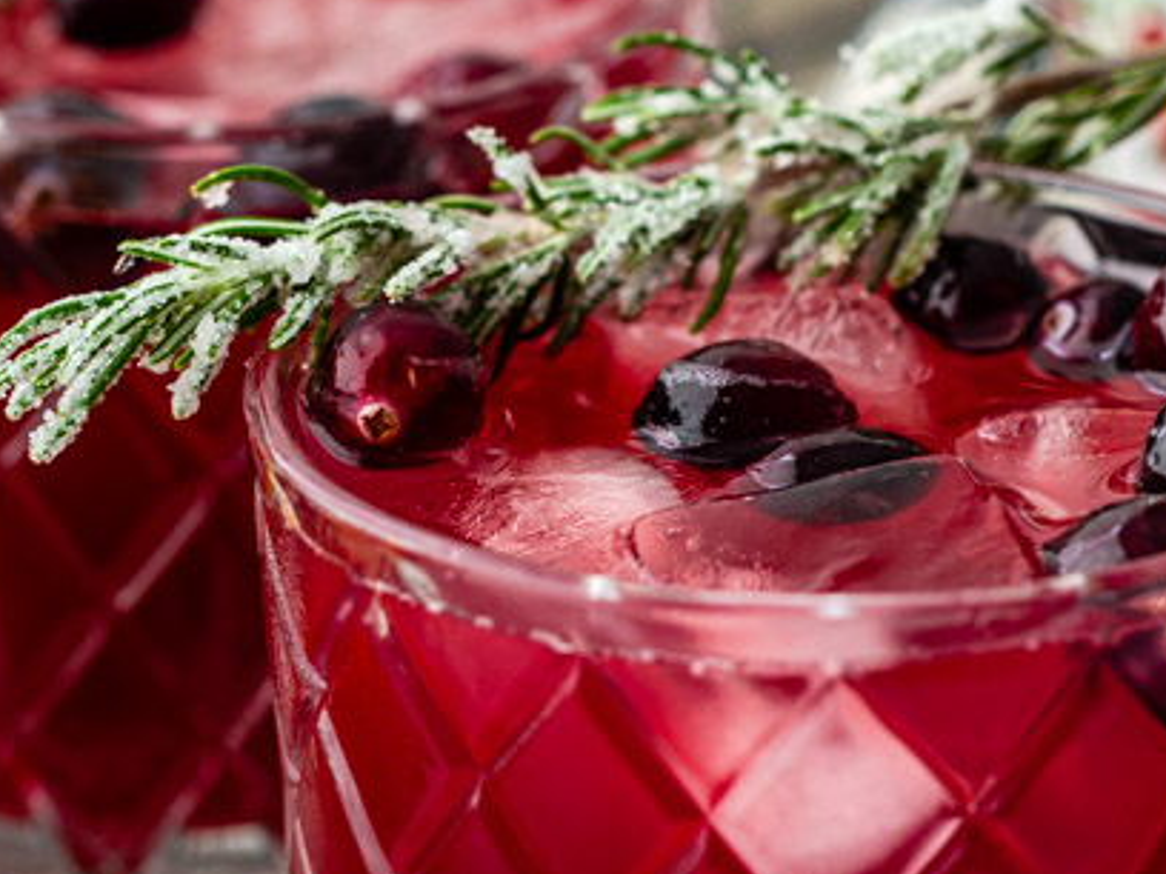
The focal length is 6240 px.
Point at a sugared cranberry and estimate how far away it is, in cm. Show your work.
Position in the image: (735, 404)
Edge pixels: (633, 418), (841, 389)
Apparent size = √((841 − 633)² + (418 − 389)²) = 210 px
Actual size ≈ 1.6 cm
Distance from the camera = focal length × actual size / apparent size = 6240 × 1.6 / 210 = 47.5 cm
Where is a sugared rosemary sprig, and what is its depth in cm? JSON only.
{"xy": [618, 204], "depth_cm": 49.7}
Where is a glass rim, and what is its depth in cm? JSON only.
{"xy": [904, 609], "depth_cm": 44.9}
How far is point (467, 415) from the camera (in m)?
0.484
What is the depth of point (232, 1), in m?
0.595
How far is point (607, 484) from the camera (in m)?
0.477
